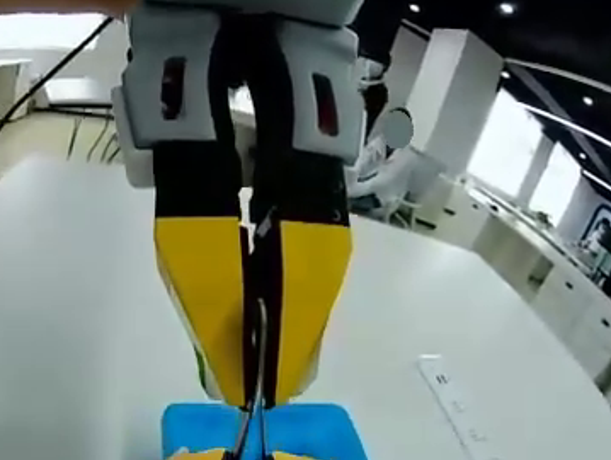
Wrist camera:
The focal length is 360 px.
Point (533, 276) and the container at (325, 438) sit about 356 centimeters from each other.
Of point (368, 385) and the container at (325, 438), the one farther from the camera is point (368, 385).
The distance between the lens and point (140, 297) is 32 centimeters.
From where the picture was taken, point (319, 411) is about 21 centimeters away.
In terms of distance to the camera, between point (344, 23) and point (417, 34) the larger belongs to point (417, 34).
